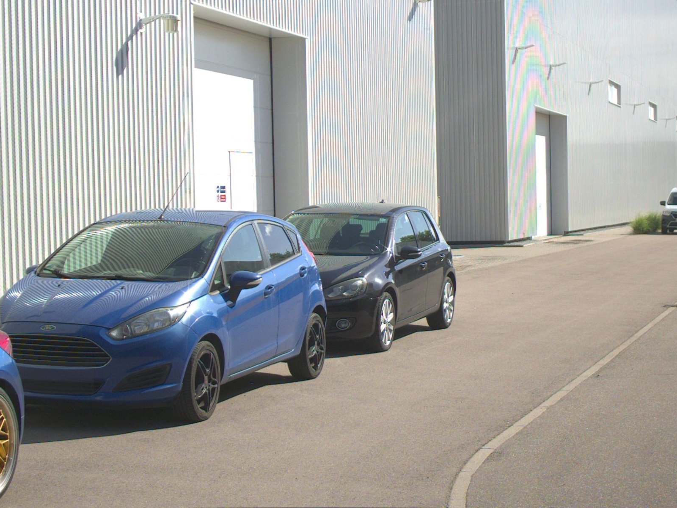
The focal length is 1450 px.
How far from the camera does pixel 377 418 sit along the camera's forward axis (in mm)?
10509

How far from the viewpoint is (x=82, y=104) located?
58.9ft

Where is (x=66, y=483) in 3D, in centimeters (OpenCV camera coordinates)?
(-153, 128, 813)

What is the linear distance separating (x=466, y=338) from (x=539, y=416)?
557cm

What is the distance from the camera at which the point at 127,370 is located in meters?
9.60

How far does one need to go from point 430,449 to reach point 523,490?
4.64ft

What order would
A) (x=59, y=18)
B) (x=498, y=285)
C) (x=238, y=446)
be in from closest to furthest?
1. (x=238, y=446)
2. (x=59, y=18)
3. (x=498, y=285)

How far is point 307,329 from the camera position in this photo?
1210 centimetres

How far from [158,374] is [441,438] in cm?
193

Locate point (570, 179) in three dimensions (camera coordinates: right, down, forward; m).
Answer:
(8.55, -2.74, 53.69)

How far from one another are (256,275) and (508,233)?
1306 inches

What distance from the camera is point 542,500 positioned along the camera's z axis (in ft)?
25.1

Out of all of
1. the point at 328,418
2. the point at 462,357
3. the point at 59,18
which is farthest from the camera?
the point at 59,18

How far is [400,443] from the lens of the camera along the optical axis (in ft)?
31.2

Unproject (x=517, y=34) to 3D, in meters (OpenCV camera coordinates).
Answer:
(5.30, -6.45, 43.06)

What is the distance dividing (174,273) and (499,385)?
291 centimetres

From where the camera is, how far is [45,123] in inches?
676

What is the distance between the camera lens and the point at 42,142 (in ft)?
56.1

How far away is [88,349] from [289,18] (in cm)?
1593

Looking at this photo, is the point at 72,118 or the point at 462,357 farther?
the point at 72,118

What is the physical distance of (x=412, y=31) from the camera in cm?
3224

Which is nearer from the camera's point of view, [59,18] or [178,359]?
[178,359]

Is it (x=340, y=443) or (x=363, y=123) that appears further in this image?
(x=363, y=123)
